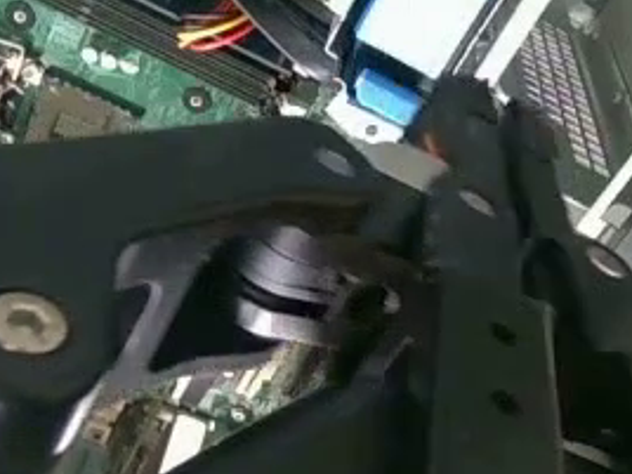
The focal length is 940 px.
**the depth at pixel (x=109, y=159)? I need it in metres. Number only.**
0.094

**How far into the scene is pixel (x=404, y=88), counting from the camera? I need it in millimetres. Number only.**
222

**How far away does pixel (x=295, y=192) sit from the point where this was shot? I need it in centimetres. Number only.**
10.3

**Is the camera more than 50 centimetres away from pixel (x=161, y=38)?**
no

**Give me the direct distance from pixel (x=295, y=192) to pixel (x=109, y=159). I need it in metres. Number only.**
0.020

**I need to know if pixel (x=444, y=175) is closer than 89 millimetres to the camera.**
no

